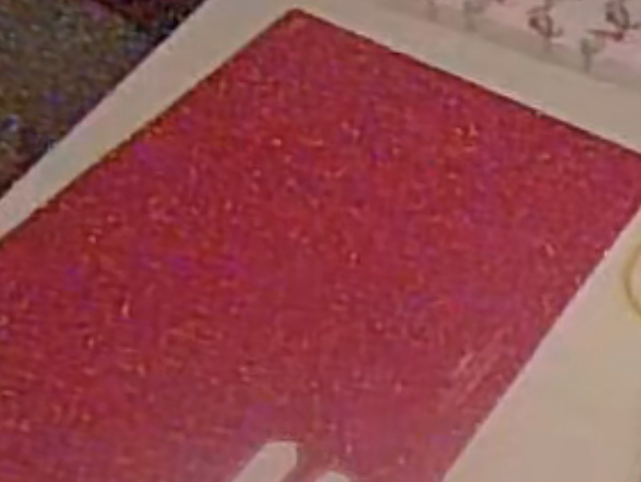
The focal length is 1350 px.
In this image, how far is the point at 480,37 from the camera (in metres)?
0.54

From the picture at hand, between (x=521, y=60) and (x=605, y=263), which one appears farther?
(x=521, y=60)

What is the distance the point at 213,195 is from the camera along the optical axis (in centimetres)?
46.4

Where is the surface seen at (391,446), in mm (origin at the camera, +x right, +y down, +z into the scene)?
(21, 61, 403)

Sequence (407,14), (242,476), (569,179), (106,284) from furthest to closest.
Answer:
(407,14), (569,179), (106,284), (242,476)

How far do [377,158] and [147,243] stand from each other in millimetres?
89

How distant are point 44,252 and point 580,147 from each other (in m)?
0.20

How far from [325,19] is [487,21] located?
0.07m

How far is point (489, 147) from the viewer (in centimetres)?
49.8

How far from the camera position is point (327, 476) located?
396 millimetres

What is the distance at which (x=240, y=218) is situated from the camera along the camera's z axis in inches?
18.07

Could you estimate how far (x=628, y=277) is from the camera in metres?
0.45

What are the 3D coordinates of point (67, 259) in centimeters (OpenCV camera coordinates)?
(-8.2, 0.6, 44.6)

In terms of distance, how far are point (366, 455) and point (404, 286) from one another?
0.217 feet

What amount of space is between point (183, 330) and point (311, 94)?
122 millimetres

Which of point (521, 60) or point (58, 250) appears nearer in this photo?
point (58, 250)

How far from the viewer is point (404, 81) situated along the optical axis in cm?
52.2

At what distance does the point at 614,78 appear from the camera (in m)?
0.53

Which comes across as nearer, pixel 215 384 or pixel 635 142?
pixel 215 384

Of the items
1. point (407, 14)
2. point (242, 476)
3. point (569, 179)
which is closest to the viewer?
point (242, 476)

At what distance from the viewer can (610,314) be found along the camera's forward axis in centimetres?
44.5

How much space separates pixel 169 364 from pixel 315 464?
0.192 feet

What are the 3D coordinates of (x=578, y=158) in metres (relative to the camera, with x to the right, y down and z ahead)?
(0.095, -0.030, 0.495)
